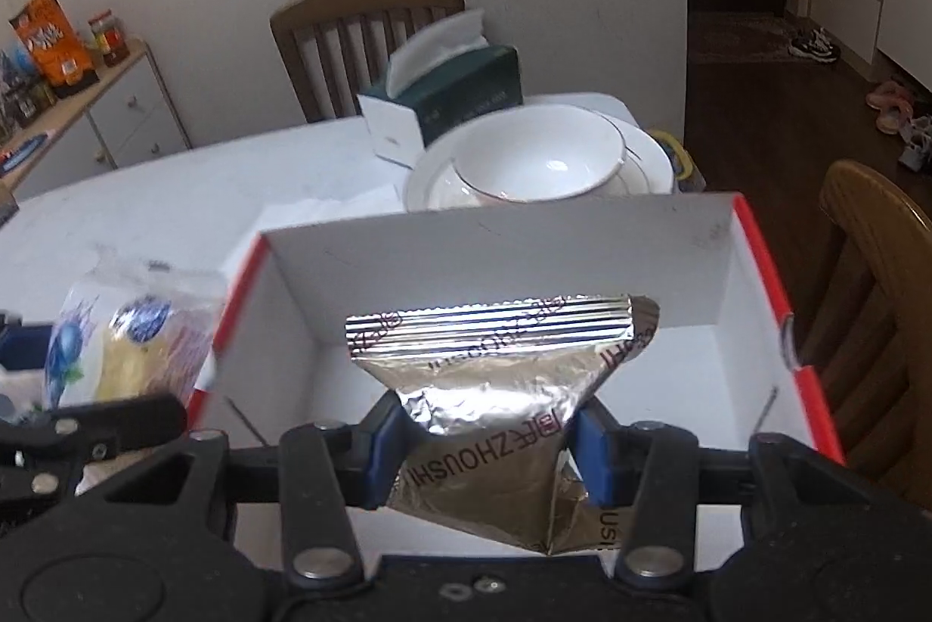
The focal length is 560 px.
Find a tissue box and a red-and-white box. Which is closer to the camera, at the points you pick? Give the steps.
Tissue box: pixel (480, 81), depth: about 52.1 cm
Red-and-white box: pixel (719, 371), depth: about 32.5 cm
Depths: 32.5 < 52.1
Answer: red-and-white box
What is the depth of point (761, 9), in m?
2.566
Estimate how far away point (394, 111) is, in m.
0.493
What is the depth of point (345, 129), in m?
0.619
